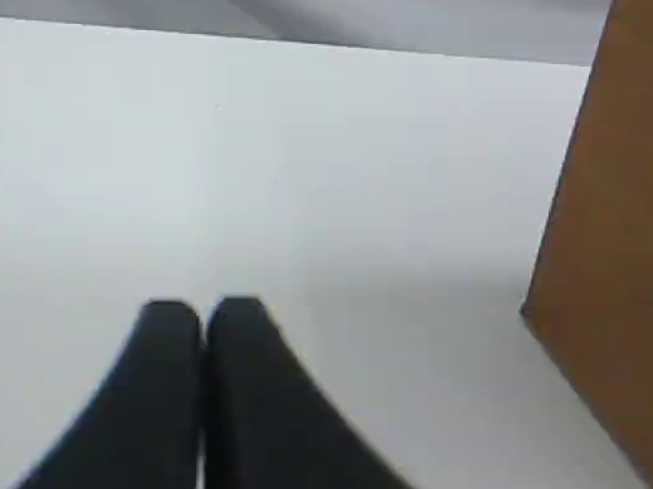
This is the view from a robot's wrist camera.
(1) distance point <50, 106> and point <257, 459>
(Unit: cm)
Solution: 53.1
(2) distance point <547, 234> and point <245, 488>
(Unit: cm)
Solution: 41.4
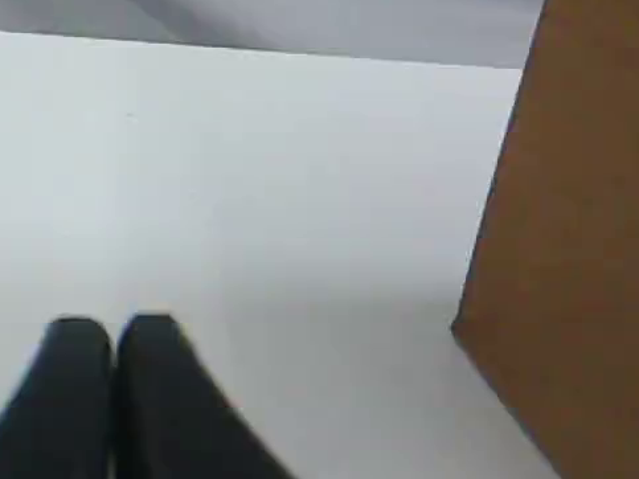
(3) distance point <560, 471> and point <398, 209>
(Unit: cm)
Solution: 16.6
(4) distance point <433, 106> and point <606, 365>
(Unit: cm)
Solution: 28.2
